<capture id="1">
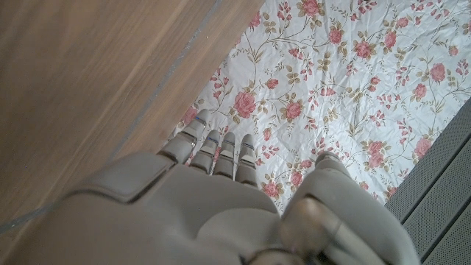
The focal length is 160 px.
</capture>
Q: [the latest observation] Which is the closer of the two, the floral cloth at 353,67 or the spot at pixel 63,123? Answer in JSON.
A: {"estimate": "spot at pixel 63,123"}
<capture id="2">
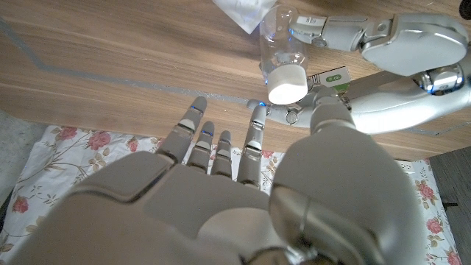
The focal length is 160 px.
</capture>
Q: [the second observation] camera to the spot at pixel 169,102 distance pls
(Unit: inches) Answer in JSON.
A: {"estimate_in": 15.6}
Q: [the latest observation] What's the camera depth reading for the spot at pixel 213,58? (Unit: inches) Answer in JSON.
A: {"estimate_in": 11.5}
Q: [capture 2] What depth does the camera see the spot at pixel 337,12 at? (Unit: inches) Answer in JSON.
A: {"estimate_in": 8.9}
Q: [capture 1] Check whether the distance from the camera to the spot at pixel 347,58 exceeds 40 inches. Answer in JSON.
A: {"estimate": false}
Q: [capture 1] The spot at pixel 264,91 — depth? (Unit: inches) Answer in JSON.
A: {"estimate_in": 22.9}
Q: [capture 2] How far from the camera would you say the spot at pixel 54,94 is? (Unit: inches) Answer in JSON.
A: {"estimate_in": 14.8}
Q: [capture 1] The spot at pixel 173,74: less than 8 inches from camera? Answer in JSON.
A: {"estimate": false}
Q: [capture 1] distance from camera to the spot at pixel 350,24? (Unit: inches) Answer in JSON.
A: {"estimate_in": 22.8}
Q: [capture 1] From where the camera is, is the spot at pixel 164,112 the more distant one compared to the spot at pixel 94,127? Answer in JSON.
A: {"estimate": true}
